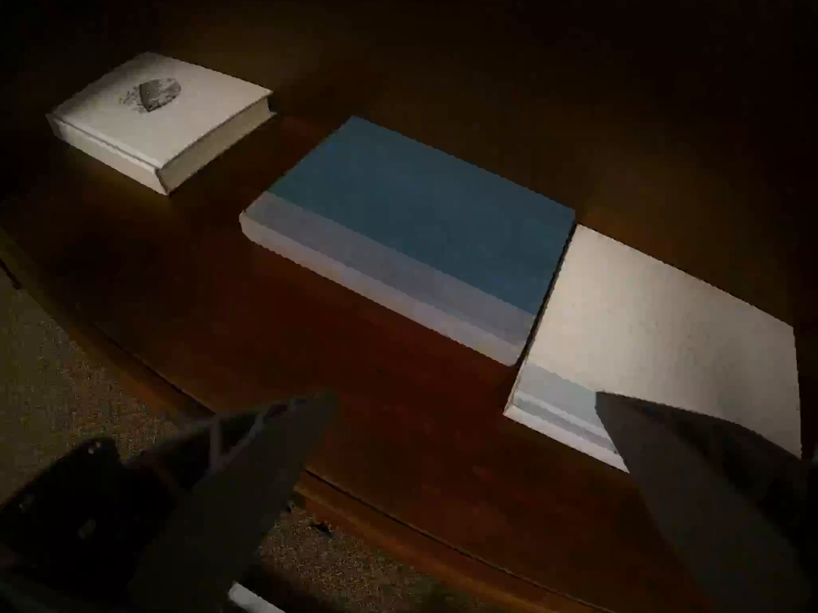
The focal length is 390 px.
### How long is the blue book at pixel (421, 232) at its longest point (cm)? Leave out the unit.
23.9

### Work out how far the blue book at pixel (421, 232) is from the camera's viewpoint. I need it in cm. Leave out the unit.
31.0

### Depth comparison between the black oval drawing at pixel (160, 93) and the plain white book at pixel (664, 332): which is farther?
black oval drawing

